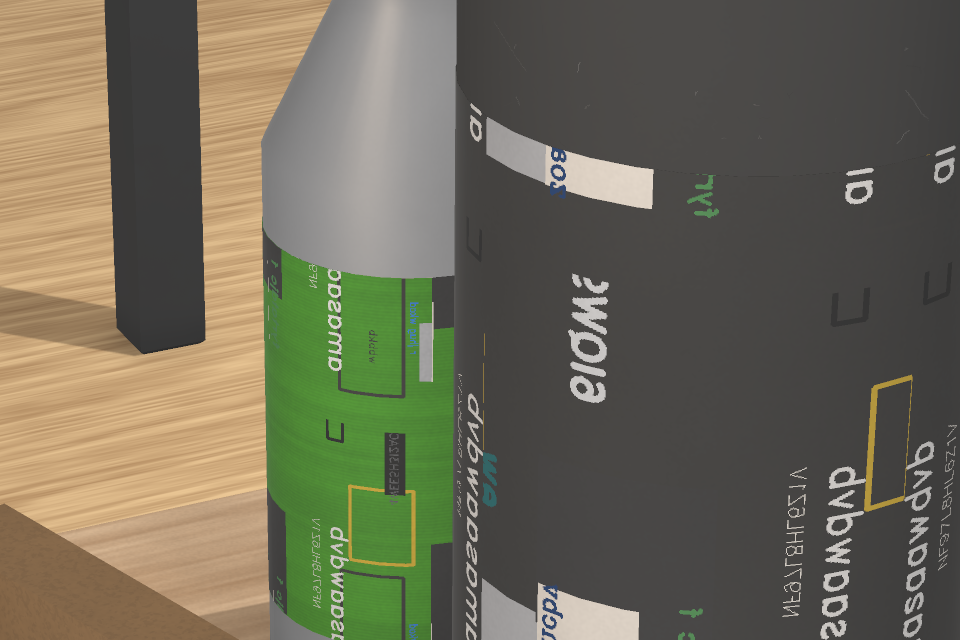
[request] Would you say the spot at (124,181) sits under 200 in away from the camera? True or false?
[reply] True.
[request] distance from camera to the spot at (598,15)?
[reply] Roughly 20.1 in.
[request] What depth would a depth sensor at the camera report for the spot at (257,473)?
[reply] Roughly 106.4 in.
[request] How far from the camera would you say the spot at (54,610) is?
[reply] Roughly 18.3 in.
[request] What distance is there between the spot at (429,134) and the spot at (54,610)?
[reply] Roughly 7.2 in.
[request] Measure the straight-line distance from the spot at (124,181) to the spot at (278,458).
[reply] Roughly 86.9 in.
[request] Given the spot at (258,456) and the spot at (429,134), return the one farther from the camera.
[reply] The spot at (258,456).
[request] How far is the spot at (278,458) from where the picture was taken?
[reply] Roughly 26.2 in.
